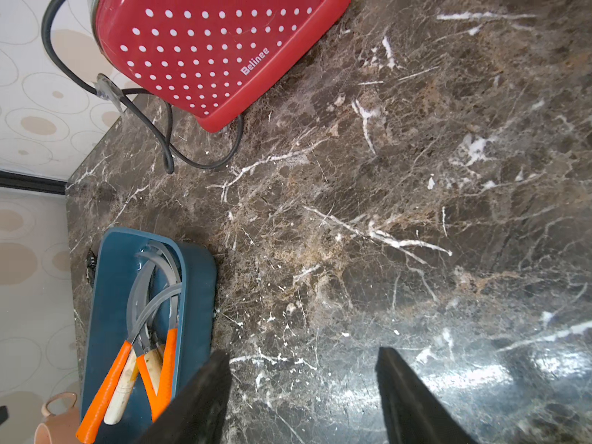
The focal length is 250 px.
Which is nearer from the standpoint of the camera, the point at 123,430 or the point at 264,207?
the point at 264,207

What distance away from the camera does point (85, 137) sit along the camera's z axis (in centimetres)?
67.6

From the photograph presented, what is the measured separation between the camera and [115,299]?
47.0 centimetres

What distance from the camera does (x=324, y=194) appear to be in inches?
12.24

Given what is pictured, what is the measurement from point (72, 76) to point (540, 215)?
1.600 feet

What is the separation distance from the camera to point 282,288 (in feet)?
1.09

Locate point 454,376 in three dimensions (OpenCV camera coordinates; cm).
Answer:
(14.9, 13.5, 22.9)

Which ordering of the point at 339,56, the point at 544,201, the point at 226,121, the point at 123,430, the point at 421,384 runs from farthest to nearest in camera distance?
1. the point at 123,430
2. the point at 226,121
3. the point at 339,56
4. the point at 544,201
5. the point at 421,384

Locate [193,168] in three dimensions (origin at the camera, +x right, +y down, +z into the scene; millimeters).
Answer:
(-182, -88, 449)

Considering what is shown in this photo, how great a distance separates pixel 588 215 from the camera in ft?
0.62

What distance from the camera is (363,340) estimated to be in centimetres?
27.4

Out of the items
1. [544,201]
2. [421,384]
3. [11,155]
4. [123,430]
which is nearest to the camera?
[421,384]

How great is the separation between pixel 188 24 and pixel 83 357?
2.379 feet

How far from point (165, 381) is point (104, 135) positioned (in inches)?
22.82

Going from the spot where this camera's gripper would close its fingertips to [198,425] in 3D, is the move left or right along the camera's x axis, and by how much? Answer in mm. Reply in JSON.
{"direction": "left", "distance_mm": 32}

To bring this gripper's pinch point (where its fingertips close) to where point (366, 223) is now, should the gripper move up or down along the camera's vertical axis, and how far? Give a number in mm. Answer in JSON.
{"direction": "up", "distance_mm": 49}

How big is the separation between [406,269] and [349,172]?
121 mm

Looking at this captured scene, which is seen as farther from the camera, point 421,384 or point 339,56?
point 339,56

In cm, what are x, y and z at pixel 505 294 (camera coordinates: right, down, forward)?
(18.5, 6.0, 21.3)

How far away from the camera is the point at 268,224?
13.88 inches

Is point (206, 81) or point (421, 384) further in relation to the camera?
point (206, 81)

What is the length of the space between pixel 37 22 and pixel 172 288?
0.50 meters

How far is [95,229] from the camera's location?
0.62 meters

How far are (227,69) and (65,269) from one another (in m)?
0.78

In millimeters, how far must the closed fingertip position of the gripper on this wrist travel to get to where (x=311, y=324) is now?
224

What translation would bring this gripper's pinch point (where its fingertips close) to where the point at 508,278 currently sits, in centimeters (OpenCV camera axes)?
(18.4, -0.4, 11.7)

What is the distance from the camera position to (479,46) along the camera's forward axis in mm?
235
